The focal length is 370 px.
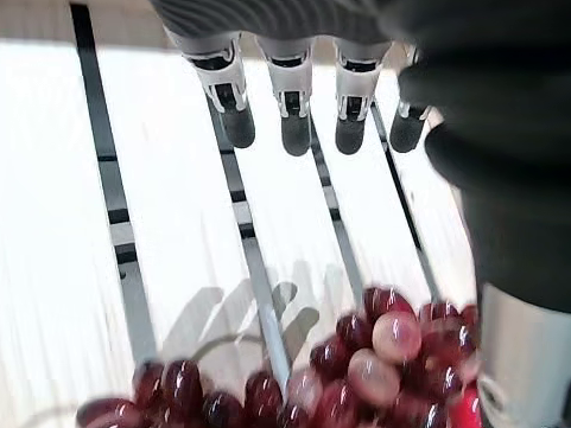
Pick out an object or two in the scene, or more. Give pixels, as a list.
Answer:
- red grapes [344, 398]

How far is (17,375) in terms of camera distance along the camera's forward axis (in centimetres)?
18.7

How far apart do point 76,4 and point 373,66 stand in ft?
0.721

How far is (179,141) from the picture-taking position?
25.3 cm

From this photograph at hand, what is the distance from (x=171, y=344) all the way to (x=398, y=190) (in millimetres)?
212

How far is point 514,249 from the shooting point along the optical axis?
0.054m

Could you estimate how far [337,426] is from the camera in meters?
0.161

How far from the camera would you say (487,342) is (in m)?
0.068

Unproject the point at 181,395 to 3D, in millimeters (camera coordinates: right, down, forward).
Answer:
(-48, 85, 176)

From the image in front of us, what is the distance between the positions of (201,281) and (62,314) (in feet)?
0.230

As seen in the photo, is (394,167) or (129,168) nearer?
(129,168)

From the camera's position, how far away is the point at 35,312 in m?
0.197

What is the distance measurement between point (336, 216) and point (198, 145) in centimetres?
11.0

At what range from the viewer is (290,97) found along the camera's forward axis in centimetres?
15.1

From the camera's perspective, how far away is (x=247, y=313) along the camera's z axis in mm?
236

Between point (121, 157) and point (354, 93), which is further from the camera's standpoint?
point (121, 157)

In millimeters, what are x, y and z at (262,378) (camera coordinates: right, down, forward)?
(-12, 87, 193)
